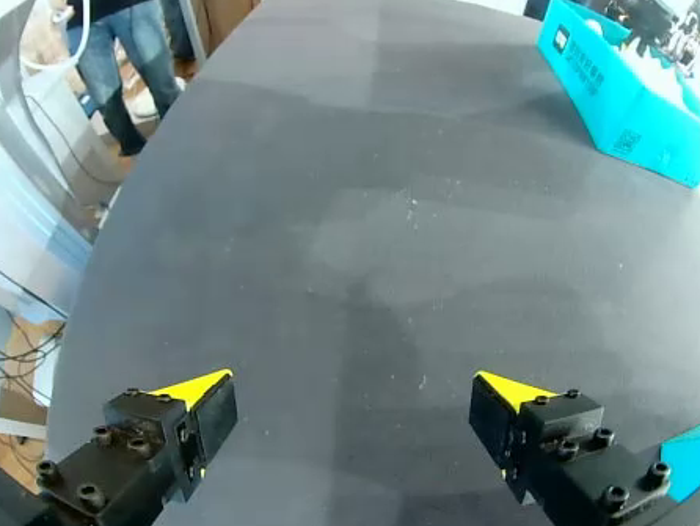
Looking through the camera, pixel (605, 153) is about 0.374 m away.
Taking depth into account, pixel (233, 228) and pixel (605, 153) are 0.526 m apart.
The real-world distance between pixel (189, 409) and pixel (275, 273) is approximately 0.214 m.
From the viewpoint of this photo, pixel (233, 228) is 0.305 m away.
